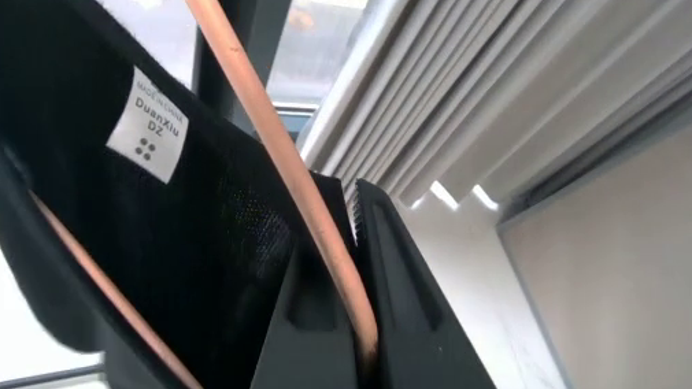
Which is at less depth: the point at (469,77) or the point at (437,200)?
point at (469,77)

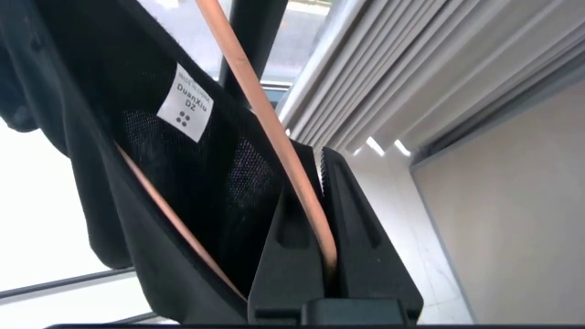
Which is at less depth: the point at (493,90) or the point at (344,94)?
point at (344,94)

